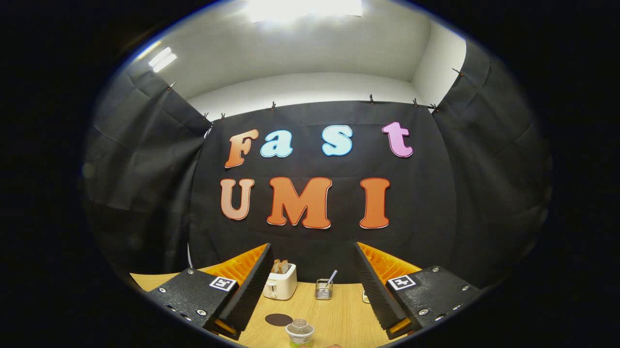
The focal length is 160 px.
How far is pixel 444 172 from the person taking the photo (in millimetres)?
697

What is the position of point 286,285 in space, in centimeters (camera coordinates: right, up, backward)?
(-9.8, -42.2, -42.7)

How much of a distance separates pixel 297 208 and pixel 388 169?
51.2cm

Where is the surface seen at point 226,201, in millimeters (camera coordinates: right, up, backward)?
(-527, -145, -848)

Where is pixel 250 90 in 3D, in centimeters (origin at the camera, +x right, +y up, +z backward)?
(-89.5, 145.8, -175.3)

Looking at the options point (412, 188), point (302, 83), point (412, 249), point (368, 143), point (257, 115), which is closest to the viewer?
point (412, 249)

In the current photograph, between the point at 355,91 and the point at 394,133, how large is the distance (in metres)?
1.231

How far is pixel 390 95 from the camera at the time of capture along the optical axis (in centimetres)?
159.6

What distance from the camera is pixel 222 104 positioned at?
171.8 cm

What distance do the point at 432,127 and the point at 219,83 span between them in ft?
9.636

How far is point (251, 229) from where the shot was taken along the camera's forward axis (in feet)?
2.526

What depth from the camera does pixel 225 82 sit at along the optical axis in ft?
5.879

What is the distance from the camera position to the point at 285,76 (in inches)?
71.30

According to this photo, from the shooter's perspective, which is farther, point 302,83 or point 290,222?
point 302,83

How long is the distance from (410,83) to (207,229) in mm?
3217

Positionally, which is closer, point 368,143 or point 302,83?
point 368,143

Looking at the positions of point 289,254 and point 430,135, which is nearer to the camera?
point 289,254

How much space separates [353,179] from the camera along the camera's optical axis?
2.505ft

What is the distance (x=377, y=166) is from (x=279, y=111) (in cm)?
83.1

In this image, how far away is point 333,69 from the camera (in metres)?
1.747

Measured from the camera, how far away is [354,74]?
176.9cm

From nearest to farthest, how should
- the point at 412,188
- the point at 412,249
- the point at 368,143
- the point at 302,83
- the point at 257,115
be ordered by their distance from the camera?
the point at 412,249 → the point at 412,188 → the point at 368,143 → the point at 257,115 → the point at 302,83

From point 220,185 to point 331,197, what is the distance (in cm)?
70.3
